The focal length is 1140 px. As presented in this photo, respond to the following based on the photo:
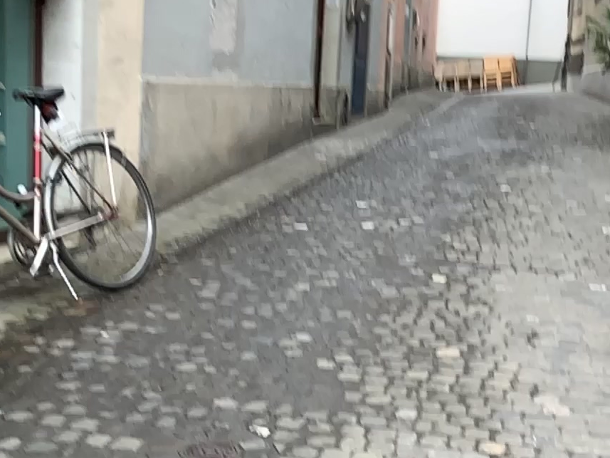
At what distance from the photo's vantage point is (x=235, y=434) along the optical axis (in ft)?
11.9

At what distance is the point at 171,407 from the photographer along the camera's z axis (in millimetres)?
3851

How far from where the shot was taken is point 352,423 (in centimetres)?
374

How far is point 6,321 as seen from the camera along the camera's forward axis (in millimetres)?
4751

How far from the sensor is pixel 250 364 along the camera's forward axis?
4.33 m
